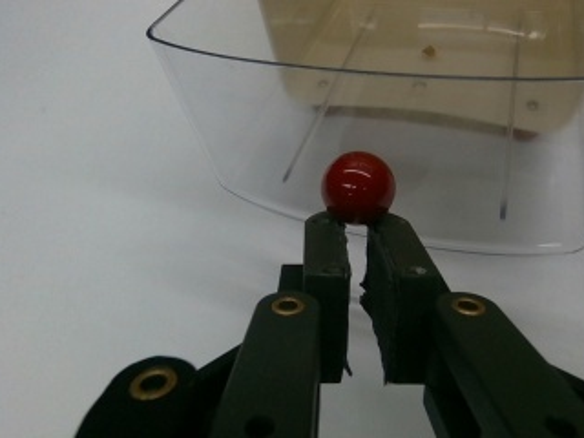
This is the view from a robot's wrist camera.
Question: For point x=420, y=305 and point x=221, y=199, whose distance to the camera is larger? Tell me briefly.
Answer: Probably point x=221, y=199.

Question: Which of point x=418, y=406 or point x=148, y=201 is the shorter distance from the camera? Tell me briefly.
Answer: Point x=418, y=406, by the look of it.

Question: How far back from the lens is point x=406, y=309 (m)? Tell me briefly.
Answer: 0.073 m or so.

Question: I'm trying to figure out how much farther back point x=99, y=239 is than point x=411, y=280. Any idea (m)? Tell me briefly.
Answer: Point x=99, y=239 is 0.123 m farther back.

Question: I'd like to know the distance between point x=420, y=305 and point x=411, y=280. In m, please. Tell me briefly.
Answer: 0.005 m or so.

